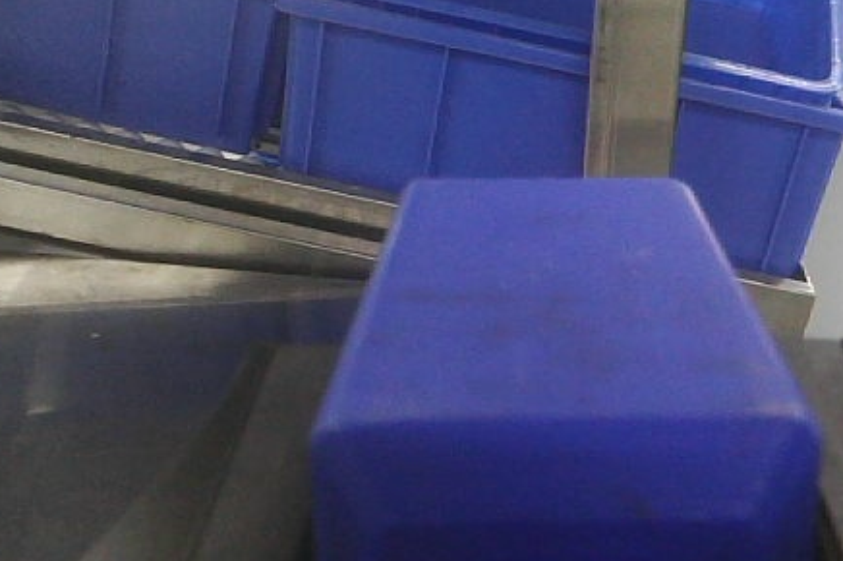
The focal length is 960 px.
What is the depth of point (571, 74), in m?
0.76
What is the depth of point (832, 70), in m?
0.78
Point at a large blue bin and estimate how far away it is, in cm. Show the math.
Location: (569, 440)
Edges: (321, 411), (809, 411)
Size in the image = 809 − 321 = 488 px
Actual size ≈ 3.7 cm
Distance from the camera = focal length × actual size / size in the image = 960 × 3.7 / 488 = 7.3 cm
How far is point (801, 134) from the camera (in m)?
0.77
